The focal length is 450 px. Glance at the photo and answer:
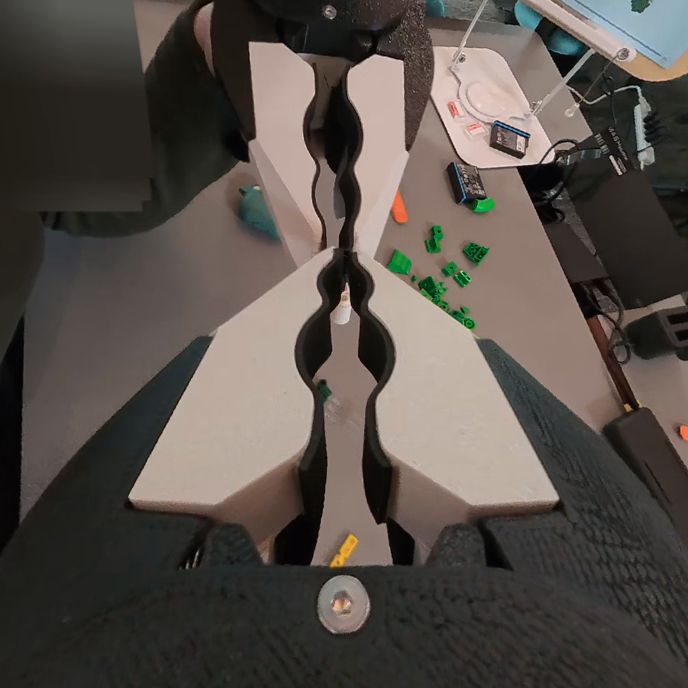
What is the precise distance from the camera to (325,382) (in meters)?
0.426

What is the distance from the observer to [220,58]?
6.21 inches

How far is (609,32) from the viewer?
1.504ft

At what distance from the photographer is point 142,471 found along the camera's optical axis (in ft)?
0.236

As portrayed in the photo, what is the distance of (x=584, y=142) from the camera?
0.612m

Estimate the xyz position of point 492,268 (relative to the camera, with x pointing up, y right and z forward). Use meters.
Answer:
(0.095, 0.180, 0.528)

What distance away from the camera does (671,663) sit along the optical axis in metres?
0.051

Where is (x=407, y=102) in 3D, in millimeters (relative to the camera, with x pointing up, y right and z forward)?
(100, 26, 172)

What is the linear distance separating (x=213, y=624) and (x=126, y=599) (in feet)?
0.036

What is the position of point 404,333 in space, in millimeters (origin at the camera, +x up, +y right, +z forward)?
(3, 14, 98)

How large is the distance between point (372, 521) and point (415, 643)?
37.3cm

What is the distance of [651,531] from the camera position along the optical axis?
64mm

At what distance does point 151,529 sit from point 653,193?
696 mm

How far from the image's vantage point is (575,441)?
75 millimetres

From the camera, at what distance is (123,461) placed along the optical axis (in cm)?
7.4

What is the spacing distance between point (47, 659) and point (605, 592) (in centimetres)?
6.3
